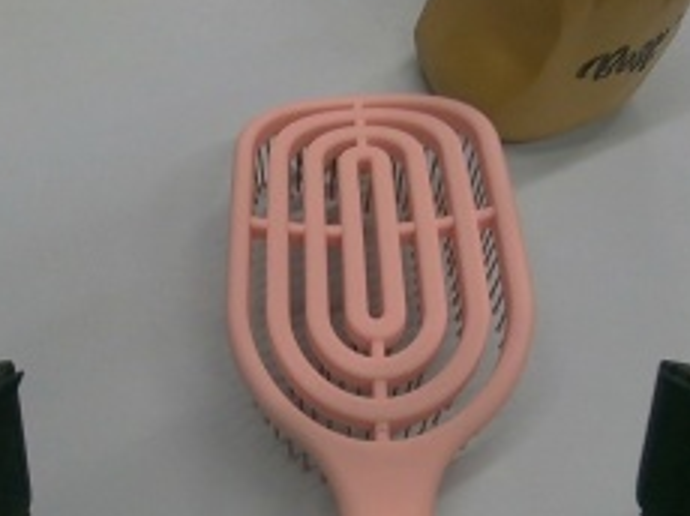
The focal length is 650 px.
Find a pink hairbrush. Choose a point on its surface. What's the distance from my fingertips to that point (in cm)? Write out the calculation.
Where the fingertips would meet: pixel (320, 391), depth ≈ 11.4 cm
Pink hairbrush: pixel (382, 298), depth ≈ 16.0 cm
Forward = object depth - fingertip depth = 16.0 - 11.4 = 4.6 cm
Right of the fingertips ≈ 1.9 cm
Down from the fingertips ≈ -2.0 cm
Straight-line distance = √(forward² + right² + down²) = √(4.6² + 1.9² + (-2.0)²) = 5.4 cm
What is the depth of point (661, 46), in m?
0.211
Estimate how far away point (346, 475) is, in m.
0.144
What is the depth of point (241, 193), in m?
0.172
